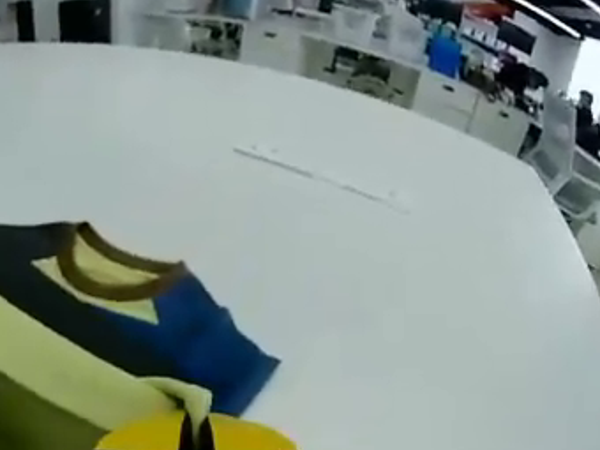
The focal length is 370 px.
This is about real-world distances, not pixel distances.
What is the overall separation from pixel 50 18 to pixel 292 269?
131.81 inches

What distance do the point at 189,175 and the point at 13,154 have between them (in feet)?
0.978

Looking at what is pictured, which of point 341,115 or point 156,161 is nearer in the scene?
point 156,161

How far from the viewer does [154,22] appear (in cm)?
265.2

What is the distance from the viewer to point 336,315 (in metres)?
0.354

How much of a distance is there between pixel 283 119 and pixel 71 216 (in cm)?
48.3

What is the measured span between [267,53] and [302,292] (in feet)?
7.404

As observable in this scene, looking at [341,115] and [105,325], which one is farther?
[341,115]

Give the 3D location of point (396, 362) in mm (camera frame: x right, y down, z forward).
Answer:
(95, 123, 324)

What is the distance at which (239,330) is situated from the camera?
308 millimetres

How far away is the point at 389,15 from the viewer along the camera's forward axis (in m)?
2.082

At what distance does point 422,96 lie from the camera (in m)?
2.170

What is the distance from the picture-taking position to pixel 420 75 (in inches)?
83.21

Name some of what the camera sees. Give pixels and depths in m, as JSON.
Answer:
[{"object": "garment", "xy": [99, 295], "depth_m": 0.295}, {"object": "thin pale strip", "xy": [320, 175], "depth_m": 0.574}]

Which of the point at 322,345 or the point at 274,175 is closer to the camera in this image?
the point at 322,345

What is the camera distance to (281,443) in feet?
0.288

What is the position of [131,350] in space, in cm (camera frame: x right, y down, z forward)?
(-13.0, 10.0, 26.1)

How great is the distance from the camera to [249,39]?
224.5cm
